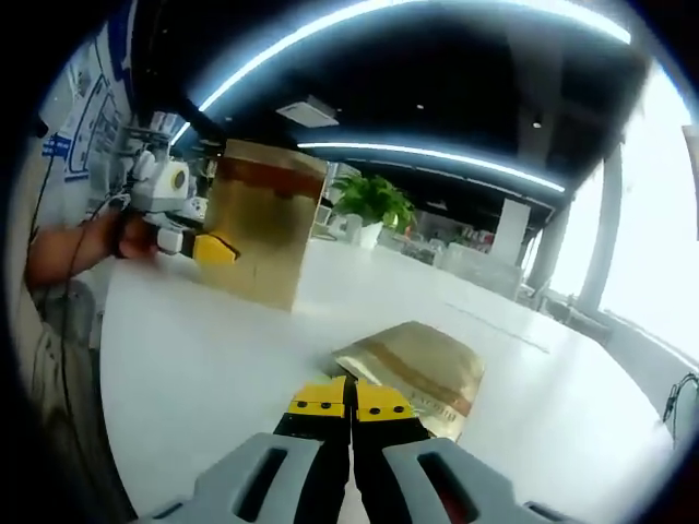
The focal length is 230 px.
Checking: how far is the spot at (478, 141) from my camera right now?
290.0 centimeters

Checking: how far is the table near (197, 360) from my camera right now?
12.7 centimeters

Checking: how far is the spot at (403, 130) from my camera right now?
345.3 centimeters

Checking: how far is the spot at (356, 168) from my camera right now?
543.7 centimeters

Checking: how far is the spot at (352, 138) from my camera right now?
425.2 centimeters

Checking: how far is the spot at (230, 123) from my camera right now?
402.8 centimeters

